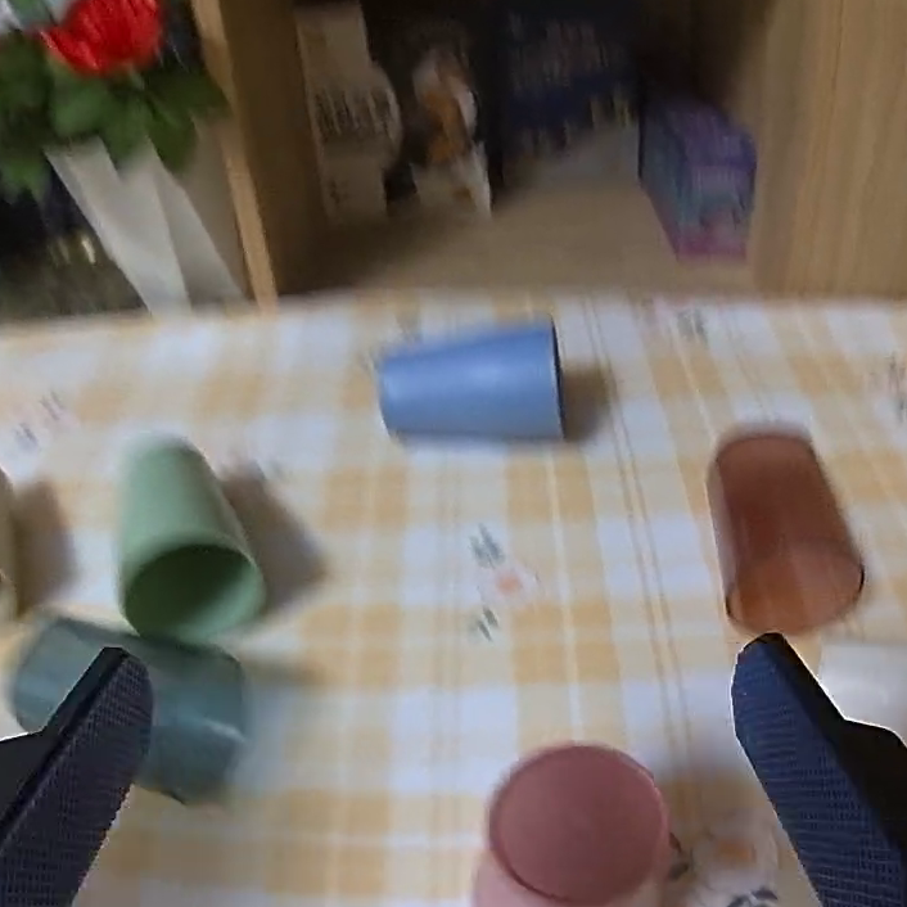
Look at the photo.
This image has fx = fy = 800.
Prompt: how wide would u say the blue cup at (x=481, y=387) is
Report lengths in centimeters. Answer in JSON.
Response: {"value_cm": 6.1}

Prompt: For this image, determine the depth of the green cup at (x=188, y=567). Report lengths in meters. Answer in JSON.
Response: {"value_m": 0.414}

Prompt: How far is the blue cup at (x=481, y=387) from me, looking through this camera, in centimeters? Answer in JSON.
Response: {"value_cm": 44.6}

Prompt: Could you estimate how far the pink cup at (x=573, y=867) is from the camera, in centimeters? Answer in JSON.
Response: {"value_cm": 19.6}

